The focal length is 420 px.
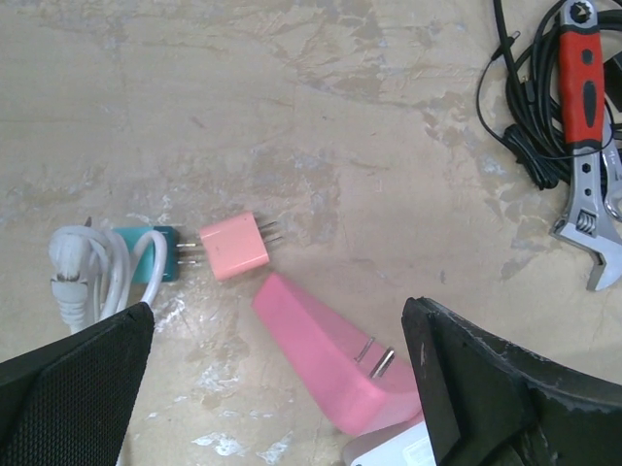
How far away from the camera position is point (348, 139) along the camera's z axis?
13.87 inches

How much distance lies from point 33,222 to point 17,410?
11.59 inches

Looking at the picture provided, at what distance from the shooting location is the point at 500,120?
0.37 meters

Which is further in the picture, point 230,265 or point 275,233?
point 275,233

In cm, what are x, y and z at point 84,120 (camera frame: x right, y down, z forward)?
(-17.9, -8.9, 32.7)

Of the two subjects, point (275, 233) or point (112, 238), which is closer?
point (112, 238)

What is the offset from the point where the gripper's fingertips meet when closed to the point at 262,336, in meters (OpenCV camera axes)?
(-0.028, 0.055, 0.177)

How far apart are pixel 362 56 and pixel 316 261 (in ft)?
0.60

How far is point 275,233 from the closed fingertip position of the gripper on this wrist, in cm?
19.0

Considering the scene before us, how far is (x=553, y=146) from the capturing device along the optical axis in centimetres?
36.5

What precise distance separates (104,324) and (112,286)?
161mm

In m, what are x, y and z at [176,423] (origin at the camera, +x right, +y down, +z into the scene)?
(-0.101, 0.143, 0.309)

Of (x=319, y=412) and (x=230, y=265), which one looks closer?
(x=230, y=265)

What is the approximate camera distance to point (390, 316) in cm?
33.9

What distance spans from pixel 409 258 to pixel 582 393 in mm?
279

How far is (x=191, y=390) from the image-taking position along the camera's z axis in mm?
313

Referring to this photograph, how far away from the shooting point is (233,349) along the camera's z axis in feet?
1.05

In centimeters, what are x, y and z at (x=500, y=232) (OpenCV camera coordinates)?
(16.3, 0.0, 36.0)

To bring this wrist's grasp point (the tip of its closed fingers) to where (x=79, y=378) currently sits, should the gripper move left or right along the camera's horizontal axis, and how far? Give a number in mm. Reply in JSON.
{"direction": "left", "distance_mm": 42}

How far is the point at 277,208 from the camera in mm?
338

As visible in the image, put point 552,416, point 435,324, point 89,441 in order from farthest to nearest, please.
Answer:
1. point 435,324
2. point 89,441
3. point 552,416

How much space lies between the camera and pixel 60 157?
1.054ft

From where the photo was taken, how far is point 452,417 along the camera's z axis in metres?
0.11

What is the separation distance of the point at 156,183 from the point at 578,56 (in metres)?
0.37

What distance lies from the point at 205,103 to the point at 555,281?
1.094 feet

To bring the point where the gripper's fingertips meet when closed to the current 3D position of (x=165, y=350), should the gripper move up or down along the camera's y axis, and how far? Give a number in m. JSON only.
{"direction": "down", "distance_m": 0.064}

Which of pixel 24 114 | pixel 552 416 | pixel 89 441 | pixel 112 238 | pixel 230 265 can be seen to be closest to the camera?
pixel 552 416
